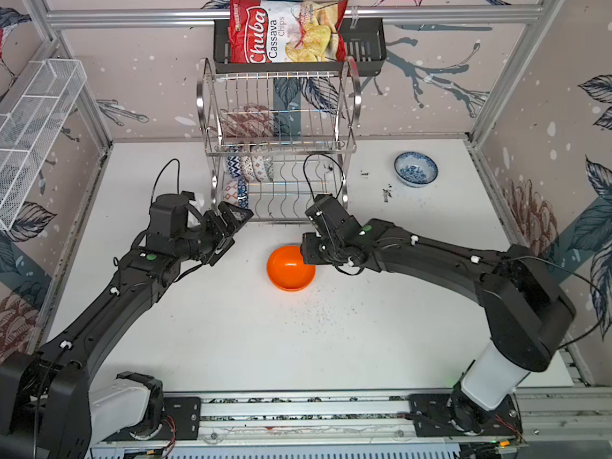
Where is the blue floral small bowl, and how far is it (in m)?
(413, 168), 1.146 m
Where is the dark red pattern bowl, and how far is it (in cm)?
(247, 163), 100.5 cm
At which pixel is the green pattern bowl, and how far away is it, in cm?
(270, 165), 111.3 cm
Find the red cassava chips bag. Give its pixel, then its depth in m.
(282, 31), 0.903 m
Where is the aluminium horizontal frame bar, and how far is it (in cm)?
(54, 13), 95.9 cm
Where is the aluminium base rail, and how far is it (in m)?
(311, 433), 0.731 m
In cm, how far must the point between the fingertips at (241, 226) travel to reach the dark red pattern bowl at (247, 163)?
21.9
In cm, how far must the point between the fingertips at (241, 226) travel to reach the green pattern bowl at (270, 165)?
31.4
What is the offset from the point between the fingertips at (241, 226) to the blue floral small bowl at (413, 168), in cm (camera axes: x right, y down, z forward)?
48.2, -12.7, 31.0
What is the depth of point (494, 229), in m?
1.034
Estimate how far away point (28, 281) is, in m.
0.901
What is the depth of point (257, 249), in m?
0.976
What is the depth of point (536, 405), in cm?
76.8
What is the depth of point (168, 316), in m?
0.880
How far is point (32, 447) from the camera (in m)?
0.402
